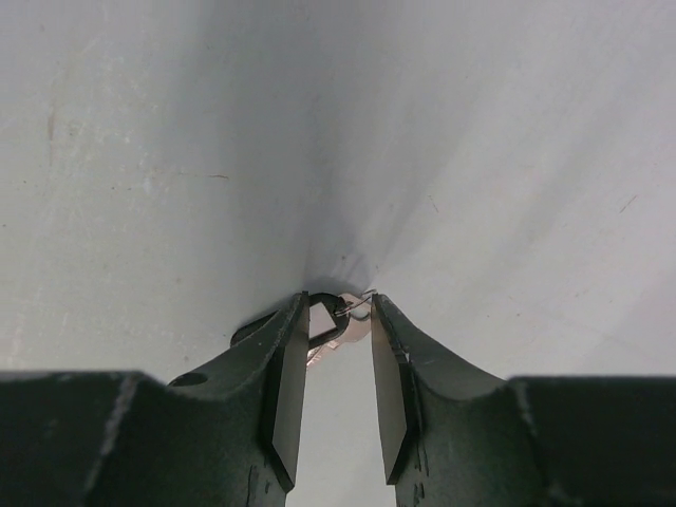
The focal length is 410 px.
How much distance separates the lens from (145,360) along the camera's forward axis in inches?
6.04

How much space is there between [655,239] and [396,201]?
130 millimetres

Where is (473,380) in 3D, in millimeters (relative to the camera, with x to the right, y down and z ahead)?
(24, 22, 74)

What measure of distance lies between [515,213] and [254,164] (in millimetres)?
101

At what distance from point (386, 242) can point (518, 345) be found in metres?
0.096

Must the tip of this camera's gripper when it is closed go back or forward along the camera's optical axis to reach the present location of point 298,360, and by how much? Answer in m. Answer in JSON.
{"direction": "back", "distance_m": 0.033}

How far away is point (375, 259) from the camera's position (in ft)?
0.510

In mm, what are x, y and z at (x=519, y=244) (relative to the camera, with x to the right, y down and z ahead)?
(72, -5, 168)

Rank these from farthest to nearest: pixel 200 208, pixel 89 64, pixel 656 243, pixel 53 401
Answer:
pixel 656 243, pixel 200 208, pixel 89 64, pixel 53 401

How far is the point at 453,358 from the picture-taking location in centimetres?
8.9

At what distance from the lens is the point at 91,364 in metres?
0.149

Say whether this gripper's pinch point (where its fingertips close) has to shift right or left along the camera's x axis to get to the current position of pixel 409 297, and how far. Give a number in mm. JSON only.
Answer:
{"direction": "right", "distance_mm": 28}

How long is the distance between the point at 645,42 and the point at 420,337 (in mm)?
129

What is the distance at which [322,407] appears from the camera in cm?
18.9

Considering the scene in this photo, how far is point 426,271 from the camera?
0.164 metres

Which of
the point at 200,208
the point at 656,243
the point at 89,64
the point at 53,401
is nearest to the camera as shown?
the point at 53,401

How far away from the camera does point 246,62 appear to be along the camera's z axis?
0.374 feet

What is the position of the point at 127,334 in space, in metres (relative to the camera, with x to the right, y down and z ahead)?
(-0.077, 0.028, 0.146)

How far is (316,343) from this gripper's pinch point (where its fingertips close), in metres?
0.026

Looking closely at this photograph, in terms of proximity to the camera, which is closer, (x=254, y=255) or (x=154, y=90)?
(x=154, y=90)

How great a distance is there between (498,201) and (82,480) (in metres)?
0.152

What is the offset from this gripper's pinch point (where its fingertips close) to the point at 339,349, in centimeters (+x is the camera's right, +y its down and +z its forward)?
(0.0, 2.2, 2.4)

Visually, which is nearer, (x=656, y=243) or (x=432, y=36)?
(x=432, y=36)

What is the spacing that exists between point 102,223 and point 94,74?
4.3cm

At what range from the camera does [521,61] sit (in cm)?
13.2

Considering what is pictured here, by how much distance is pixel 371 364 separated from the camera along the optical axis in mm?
182

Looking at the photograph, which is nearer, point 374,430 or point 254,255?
point 254,255
